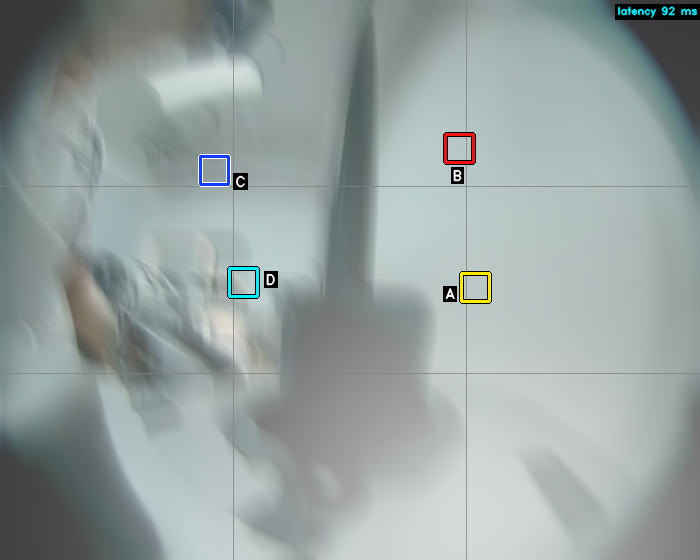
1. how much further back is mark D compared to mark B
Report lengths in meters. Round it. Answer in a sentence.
It's 2.0 m deeper.
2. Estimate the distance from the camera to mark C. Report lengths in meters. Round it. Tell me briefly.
2.0 m from the camera.
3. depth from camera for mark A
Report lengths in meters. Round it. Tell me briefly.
0.5 m from the camera.
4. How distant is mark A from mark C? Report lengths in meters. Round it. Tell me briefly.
Close to 3.6 m.
